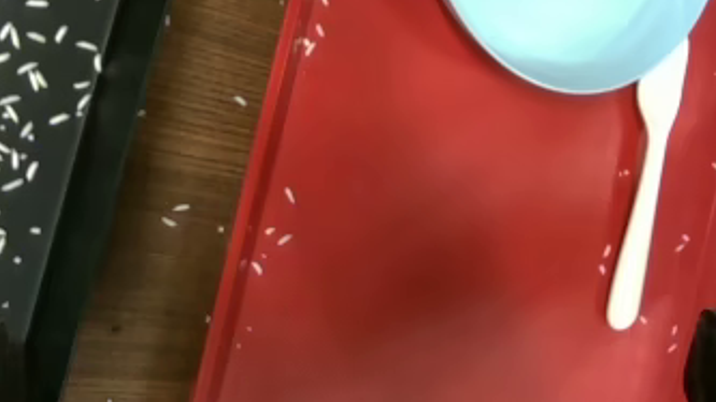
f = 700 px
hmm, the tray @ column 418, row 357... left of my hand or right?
right

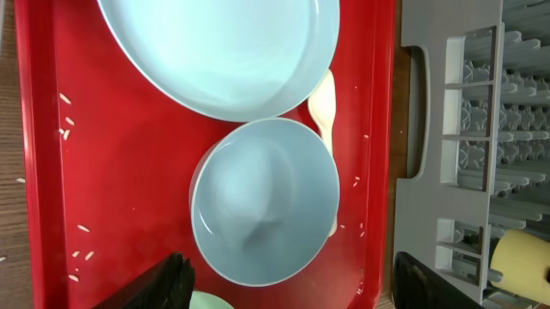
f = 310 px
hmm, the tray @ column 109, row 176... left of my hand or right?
left

